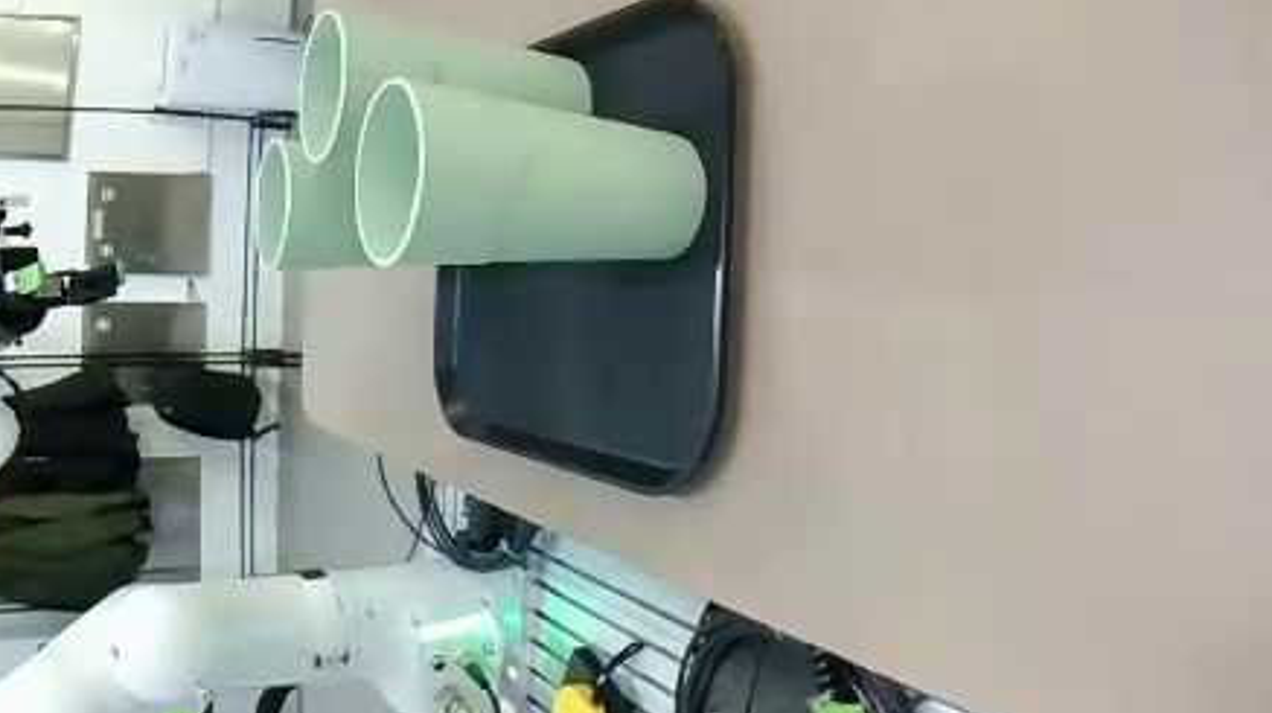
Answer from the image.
If you measured the pale mint-green plastic cup @ (470, 178) with a tape, what would you get along its longest side? -> 0.172 meters
narrower than 0.1 meters, the pale mint-green plastic cup @ (470, 178)? Return a boolean. -> True
Which of the pale mint-green plastic cup @ (470, 178) and the black tray is the camera farther from? -> The black tray
